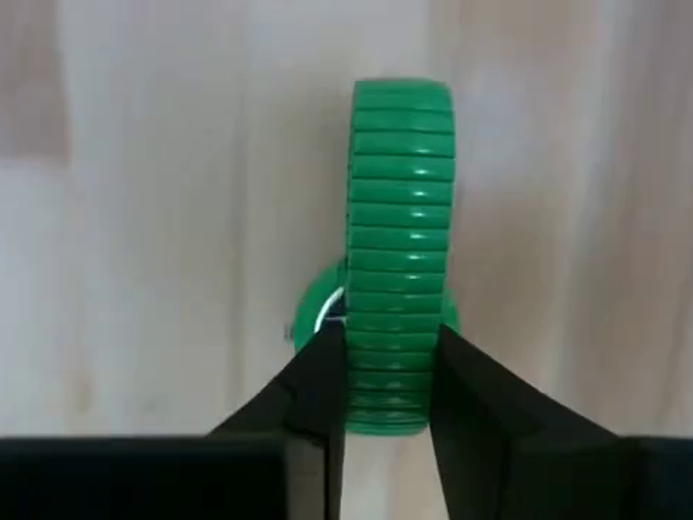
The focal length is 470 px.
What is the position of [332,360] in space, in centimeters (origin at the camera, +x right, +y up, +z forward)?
(-0.2, -1.8, 8.3)

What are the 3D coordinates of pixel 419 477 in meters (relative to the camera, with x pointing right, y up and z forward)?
(0.022, -0.064, 0.139)

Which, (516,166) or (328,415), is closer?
(328,415)

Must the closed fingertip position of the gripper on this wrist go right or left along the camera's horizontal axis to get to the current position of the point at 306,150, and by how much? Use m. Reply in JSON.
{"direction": "left", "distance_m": 0.019}

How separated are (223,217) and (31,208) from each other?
0.165 feet

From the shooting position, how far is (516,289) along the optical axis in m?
0.126

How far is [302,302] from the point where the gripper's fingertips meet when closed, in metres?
0.027

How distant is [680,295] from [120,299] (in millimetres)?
152

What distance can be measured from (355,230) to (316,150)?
4.0 centimetres

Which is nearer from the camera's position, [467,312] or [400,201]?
[400,201]

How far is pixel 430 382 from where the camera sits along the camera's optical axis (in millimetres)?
92

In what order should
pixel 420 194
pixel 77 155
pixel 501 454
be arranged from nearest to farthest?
1. pixel 501 454
2. pixel 420 194
3. pixel 77 155

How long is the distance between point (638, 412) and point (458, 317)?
6.1 cm

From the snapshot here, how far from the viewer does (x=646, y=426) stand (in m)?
0.136

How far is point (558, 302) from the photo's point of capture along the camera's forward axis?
0.127m

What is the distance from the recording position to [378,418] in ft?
0.298

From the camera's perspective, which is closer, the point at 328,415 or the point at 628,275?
the point at 328,415

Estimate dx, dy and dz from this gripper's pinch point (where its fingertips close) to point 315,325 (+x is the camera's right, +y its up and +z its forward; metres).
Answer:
(-0.017, 0.002, 0.013)

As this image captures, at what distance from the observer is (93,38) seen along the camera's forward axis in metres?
0.112

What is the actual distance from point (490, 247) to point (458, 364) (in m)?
0.051

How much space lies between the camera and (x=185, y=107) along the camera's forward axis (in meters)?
0.116

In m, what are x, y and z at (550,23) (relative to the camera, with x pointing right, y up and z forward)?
(0.049, 0.056, 0.112)

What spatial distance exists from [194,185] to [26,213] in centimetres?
4.5

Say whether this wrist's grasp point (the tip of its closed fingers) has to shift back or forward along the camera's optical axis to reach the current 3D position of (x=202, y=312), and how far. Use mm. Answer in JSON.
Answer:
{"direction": "forward", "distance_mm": 18}

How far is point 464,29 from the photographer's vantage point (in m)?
0.112

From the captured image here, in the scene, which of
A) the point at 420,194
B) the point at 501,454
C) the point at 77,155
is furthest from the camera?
the point at 77,155

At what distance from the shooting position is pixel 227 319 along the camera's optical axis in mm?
128
